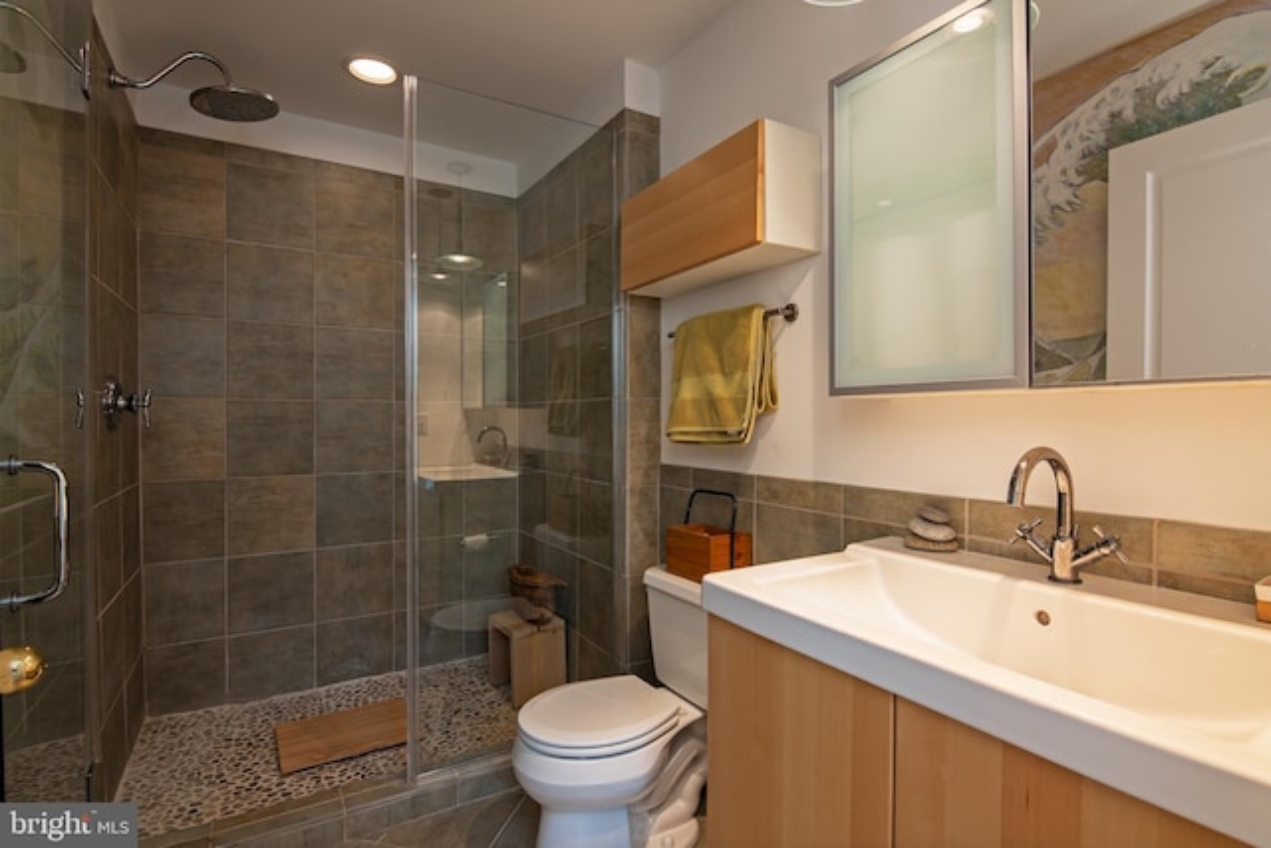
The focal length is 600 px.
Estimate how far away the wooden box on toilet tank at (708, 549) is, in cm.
178.7
